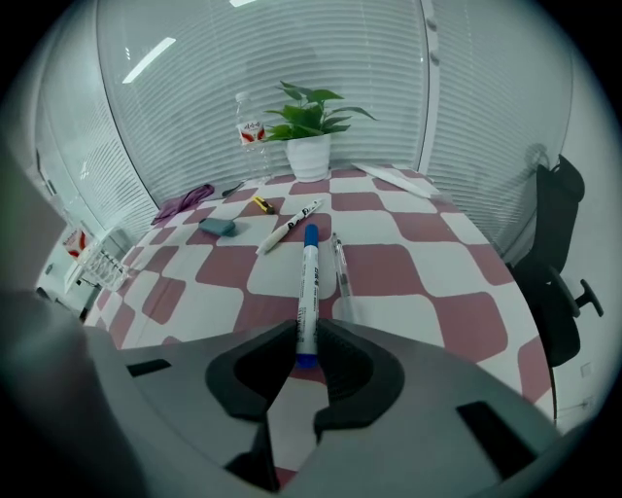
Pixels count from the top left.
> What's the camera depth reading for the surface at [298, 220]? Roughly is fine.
About 21 centimeters.
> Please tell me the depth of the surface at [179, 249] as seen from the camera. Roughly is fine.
About 22 centimeters.
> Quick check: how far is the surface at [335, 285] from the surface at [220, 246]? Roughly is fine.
About 18 centimeters.
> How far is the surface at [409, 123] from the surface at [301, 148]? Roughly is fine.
About 34 centimeters.
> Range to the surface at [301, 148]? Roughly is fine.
About 26 centimeters.
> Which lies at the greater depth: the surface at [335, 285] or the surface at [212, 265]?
The surface at [212, 265].
